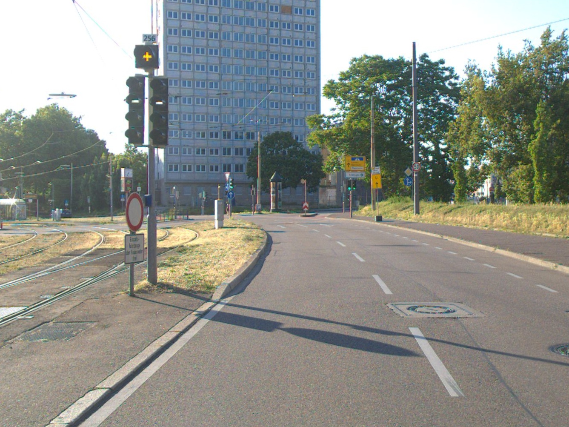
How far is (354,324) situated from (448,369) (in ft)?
7.95

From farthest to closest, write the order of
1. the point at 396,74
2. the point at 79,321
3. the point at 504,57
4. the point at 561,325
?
the point at 396,74, the point at 504,57, the point at 79,321, the point at 561,325

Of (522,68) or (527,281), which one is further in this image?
(522,68)

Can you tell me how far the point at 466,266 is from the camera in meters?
16.1

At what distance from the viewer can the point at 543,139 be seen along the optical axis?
4229 cm

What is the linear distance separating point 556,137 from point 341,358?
141 feet

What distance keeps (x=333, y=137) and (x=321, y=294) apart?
6575 centimetres

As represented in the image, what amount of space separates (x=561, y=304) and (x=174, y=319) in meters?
5.78

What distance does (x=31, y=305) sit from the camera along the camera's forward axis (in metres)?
10.6

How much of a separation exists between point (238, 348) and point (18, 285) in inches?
287

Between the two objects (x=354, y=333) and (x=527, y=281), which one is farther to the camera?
(x=527, y=281)

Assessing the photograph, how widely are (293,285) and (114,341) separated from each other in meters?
5.31

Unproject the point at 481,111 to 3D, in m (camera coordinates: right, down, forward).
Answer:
(14.18, -7.01, 48.50)

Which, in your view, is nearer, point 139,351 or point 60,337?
point 139,351

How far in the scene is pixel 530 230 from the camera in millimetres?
26618

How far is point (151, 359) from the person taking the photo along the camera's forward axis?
265 inches

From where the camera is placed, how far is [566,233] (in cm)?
2384

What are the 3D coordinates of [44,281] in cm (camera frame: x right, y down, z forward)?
(-478, 128, 1417)

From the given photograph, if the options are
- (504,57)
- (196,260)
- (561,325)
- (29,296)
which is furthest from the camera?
(504,57)

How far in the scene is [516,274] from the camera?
14.2 m

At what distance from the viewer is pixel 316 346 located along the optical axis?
7490mm

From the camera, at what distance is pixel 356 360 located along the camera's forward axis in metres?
6.85

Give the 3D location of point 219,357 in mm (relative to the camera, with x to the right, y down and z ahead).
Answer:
(-645, 1369, 6931)
